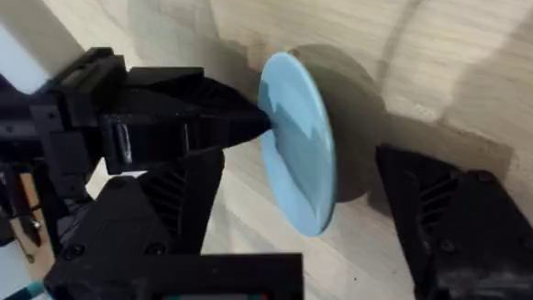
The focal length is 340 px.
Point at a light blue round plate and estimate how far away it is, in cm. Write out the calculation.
Position in the image: (296, 143)
Edges: (287, 53), (307, 234)
Size in the image = √((307 - 287)² + (234 - 53)²) = 182 px
Real size ≈ 10.8 cm
Depth = focal length · real size / size in the image = 340 · 10.8 / 182 = 20.2 cm
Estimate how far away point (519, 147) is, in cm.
16.0
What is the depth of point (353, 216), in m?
0.237
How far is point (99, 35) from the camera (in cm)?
37.6
